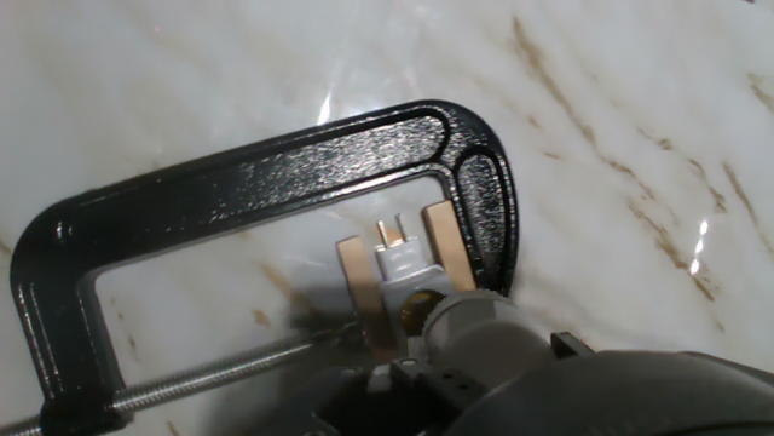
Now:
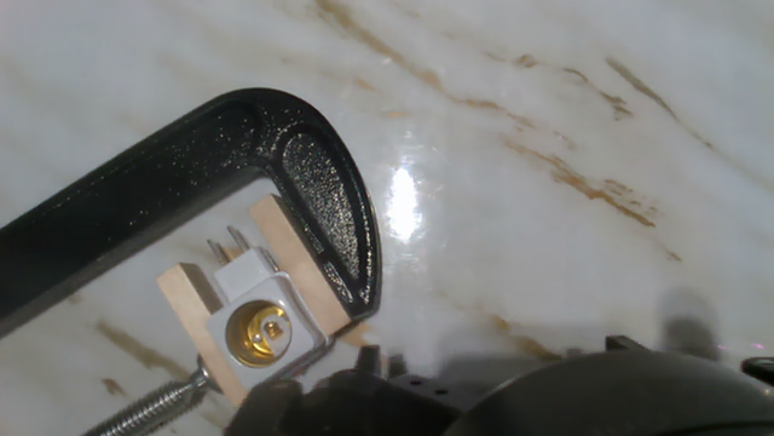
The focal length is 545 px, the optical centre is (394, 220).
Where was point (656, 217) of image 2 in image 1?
[717, 295]
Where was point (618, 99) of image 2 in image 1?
[721, 197]
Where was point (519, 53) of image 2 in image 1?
[662, 136]
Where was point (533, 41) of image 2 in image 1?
[675, 130]
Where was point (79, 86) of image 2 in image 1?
[288, 44]
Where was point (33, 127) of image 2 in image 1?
[237, 69]
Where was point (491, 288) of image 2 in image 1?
[584, 317]
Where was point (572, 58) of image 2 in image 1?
[699, 153]
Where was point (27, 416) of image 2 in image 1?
[179, 324]
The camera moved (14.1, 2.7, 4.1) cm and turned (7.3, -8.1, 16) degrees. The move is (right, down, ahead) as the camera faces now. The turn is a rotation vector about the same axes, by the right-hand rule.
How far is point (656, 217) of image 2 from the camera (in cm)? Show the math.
Match in image 1: (717, 295)
Lens distortion: small
With the camera's turn undone = (717, 295) rotated by (-7.3, 8.1, -16) degrees = (857, 262)
Disparity in x = 857 - 656 = 201 px
Pixels from centre = 857 - 394 = 463 px
Depth = (focal length * move right - pixels from centre * move ahead) / disparity = (545 * 14.1 - 463 * 4.1) / 201 = (7684.5 - 1898.3) / 201 = 5786.2 / 201 = 28.8 cm
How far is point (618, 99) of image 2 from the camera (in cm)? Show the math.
Match in image 1: (721, 197)
Lens distortion: small
With the camera's turn undone = (721, 197) rotated by (-7.3, 8.1, -16) degrees = (820, 158)
Disparity in x = 820 - 618 = 202 px
Pixels from centre = 820 - 394 = 426 px
Depth = (focal length * move right - pixels from centre * move ahead) / disparity = (545 * 14.1 - 426 * 4.1) / 202 = (7684.5 - 1746.6) / 202 = 5937.9 / 202 = 29.4 cm
